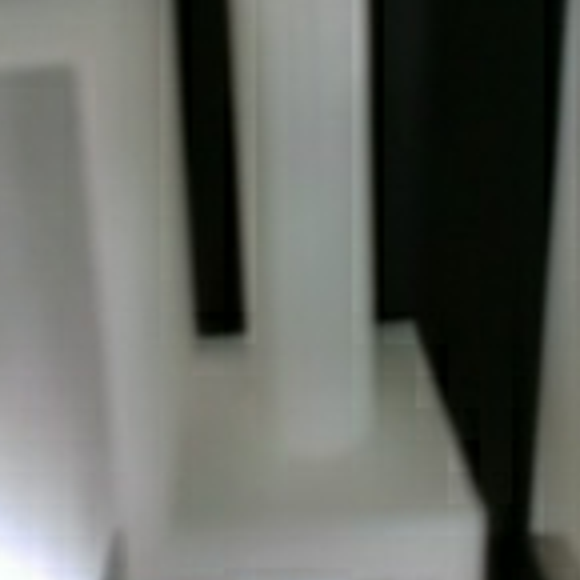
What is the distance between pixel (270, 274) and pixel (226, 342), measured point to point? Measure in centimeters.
2 centimeters
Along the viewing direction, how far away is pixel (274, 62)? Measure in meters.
0.07 meters
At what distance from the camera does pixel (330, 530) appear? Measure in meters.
0.06 meters
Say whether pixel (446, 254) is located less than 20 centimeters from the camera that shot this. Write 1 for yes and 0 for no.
1
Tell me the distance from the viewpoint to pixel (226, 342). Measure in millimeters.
89 millimeters
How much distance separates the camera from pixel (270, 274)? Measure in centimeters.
7 centimeters
